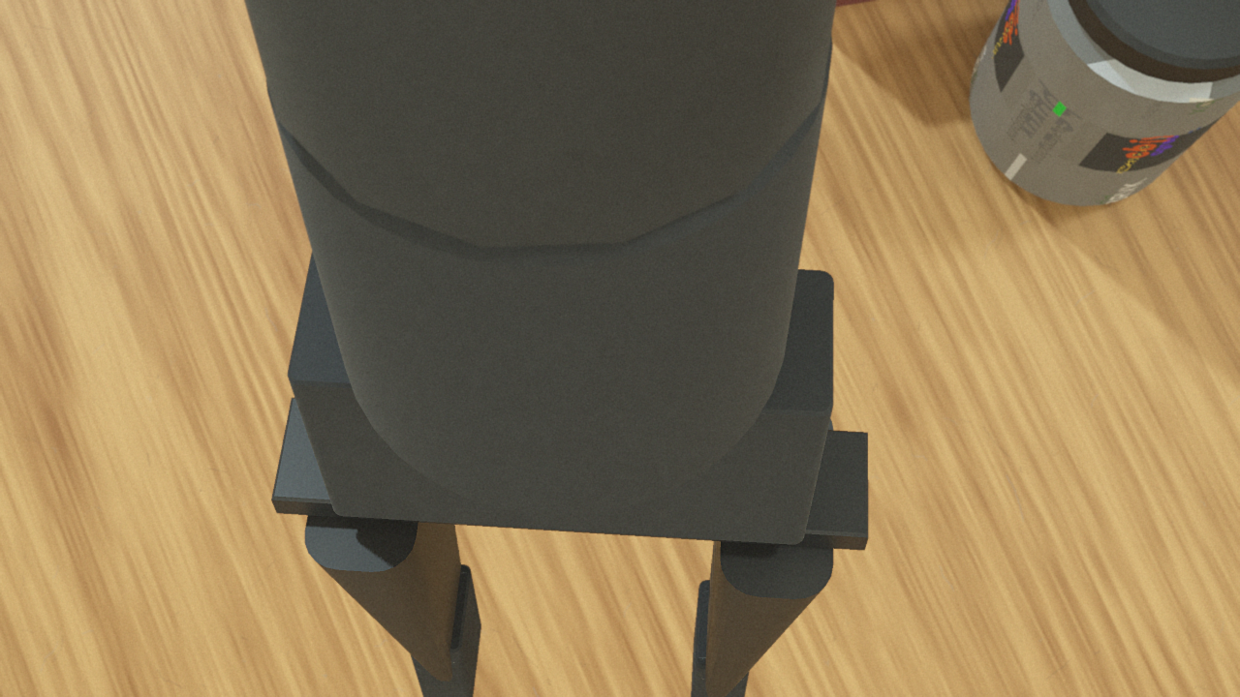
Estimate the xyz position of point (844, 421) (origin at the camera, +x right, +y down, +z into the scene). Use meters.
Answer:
(0.074, 0.024, 0.552)

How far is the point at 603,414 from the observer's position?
195mm

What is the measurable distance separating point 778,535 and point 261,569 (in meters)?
0.319

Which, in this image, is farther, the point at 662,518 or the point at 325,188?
the point at 662,518

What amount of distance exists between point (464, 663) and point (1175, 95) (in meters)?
0.259

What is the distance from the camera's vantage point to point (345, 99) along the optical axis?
153 mm

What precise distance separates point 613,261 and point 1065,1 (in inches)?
12.97

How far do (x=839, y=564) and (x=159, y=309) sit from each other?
0.796 feet

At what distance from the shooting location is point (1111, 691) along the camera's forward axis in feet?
1.755

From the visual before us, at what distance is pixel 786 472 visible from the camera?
244mm

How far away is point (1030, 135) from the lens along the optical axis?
1.716 feet

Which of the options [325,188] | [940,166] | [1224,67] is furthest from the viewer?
[940,166]

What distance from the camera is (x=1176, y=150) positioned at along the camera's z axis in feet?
1.676

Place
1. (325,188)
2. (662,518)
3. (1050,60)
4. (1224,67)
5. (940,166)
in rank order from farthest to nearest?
1. (940,166)
2. (1050,60)
3. (1224,67)
4. (662,518)
5. (325,188)

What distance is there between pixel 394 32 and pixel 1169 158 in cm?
42.5

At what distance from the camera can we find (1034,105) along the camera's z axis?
1.660ft

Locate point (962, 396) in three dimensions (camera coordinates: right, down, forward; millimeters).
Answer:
(114, 16, 554)

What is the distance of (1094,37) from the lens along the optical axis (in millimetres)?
453

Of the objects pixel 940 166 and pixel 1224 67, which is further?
pixel 940 166

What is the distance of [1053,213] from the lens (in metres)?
0.566

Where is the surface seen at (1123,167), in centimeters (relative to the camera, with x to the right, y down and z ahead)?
(15.7, -5.6, 51.8)

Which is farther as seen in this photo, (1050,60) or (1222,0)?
(1050,60)

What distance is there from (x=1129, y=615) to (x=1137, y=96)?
6.97 inches
